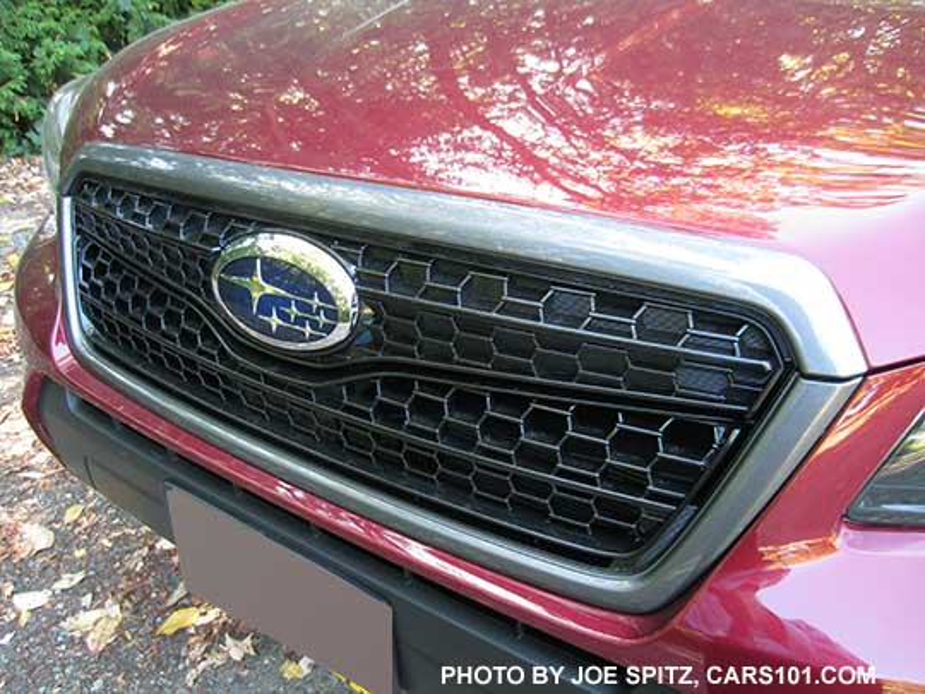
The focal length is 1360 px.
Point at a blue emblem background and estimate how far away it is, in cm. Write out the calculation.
Pixel: (280, 300)
Edges: (220, 275), (336, 324)
Apparent size = sqrt((336 - 220)^2 + (324 - 275)^2) = 126 px
Real size: about 9.0 cm
Depth = focal length * real size / apparent size = 1360 * 9.0 / 126 = 97.1 cm
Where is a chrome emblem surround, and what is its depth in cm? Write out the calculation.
Pixel: (286, 292)
Edges: (216, 261), (357, 321)
Apparent size = sqrt((357 - 216)^2 + (321 - 261)^2) = 153 px
Real size: about 10.8 cm
Depth = focal length * real size / apparent size = 1360 * 10.8 / 153 = 96.0 cm
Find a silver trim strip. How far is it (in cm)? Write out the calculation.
Pixel: (513, 240)
Edges: (67, 185), (780, 480)
Apparent size = sqrt((780 - 67)^2 + (480 - 185)^2) = 772 px
Real size: about 50.7 cm
Depth = focal length * real size / apparent size = 1360 * 50.7 / 772 = 89.3 cm
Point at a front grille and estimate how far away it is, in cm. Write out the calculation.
Pixel: (449, 374)
Edges: (79, 281), (737, 446)
Apparent size = sqrt((737 - 79)^2 + (446 - 281)^2) = 678 px
Real size: about 45.9 cm
Depth = focal length * real size / apparent size = 1360 * 45.9 / 678 = 92.1 cm
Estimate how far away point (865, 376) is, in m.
0.808
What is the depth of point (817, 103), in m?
0.924
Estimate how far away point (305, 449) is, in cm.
102.5
